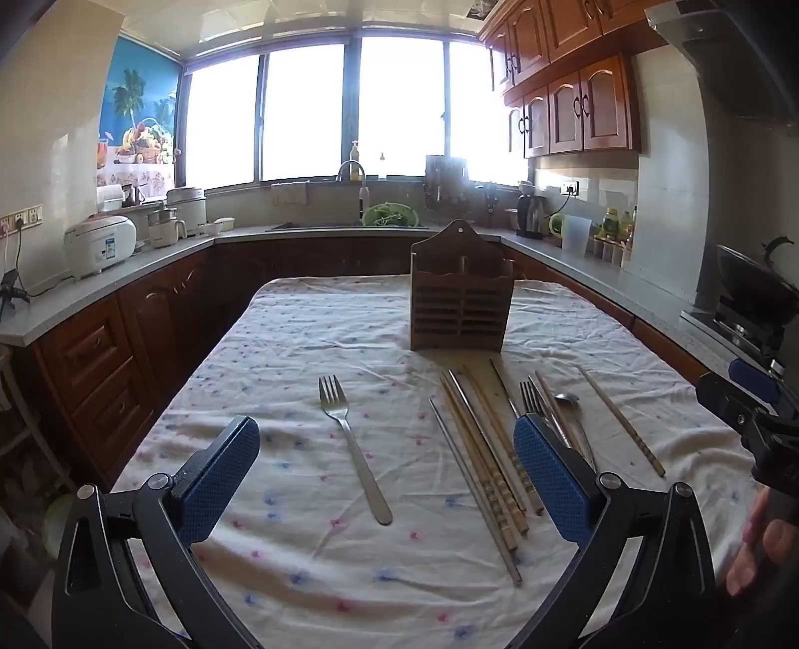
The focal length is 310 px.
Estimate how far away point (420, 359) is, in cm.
42.0
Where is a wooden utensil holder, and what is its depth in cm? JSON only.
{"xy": [462, 278], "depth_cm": 40.2}
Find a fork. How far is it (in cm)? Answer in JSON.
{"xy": [331, 395], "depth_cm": 33.6}
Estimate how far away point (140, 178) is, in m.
1.321
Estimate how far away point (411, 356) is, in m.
0.426
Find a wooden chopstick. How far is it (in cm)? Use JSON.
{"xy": [628, 427], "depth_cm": 26.2}
